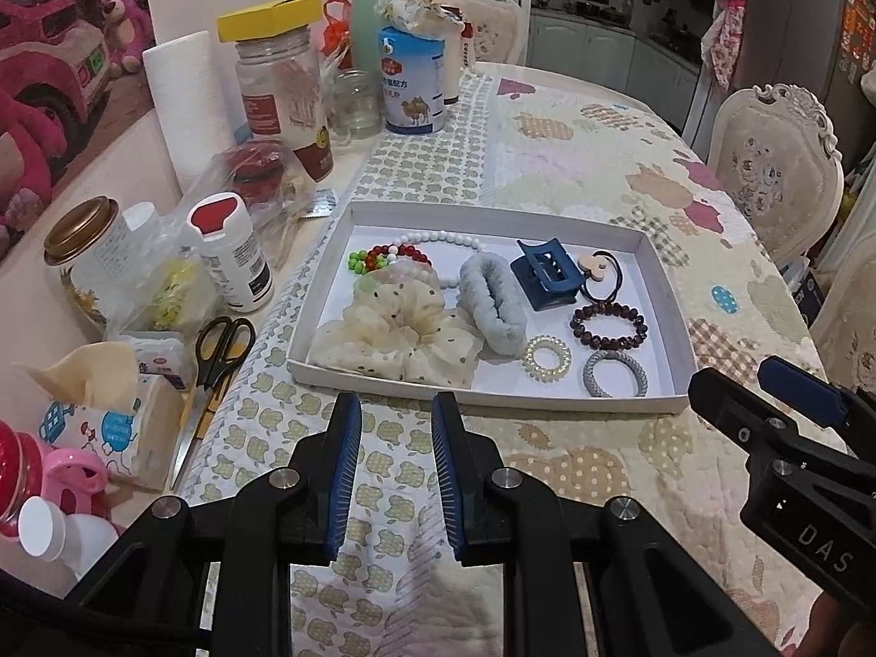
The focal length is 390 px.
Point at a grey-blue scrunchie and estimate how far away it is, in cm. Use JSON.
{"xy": [492, 299], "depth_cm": 30.5}
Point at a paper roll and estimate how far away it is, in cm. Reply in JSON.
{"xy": [194, 99], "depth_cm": 34.8}
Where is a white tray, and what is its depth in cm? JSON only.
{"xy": [662, 315], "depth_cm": 32.2}
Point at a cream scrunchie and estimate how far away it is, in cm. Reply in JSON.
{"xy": [398, 340], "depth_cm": 29.4}
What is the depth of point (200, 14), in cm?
36.5
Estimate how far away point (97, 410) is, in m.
0.233
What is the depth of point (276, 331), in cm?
33.9
